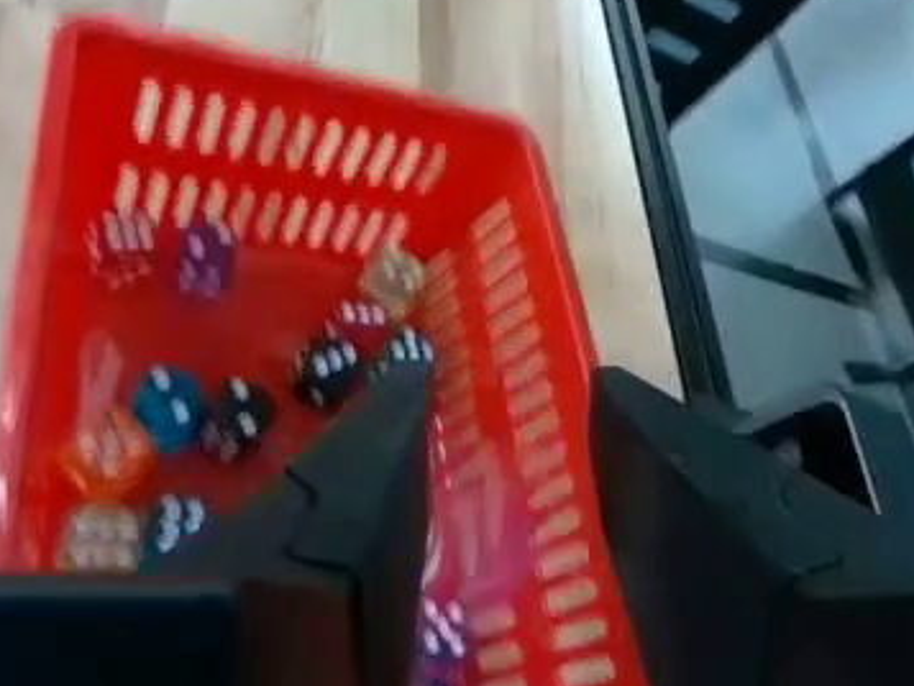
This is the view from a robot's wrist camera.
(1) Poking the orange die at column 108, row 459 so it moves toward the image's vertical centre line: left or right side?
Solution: left
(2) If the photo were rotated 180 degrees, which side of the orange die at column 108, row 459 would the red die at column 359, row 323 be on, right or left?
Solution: left
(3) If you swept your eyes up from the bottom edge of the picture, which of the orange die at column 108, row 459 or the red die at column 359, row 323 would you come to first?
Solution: the orange die
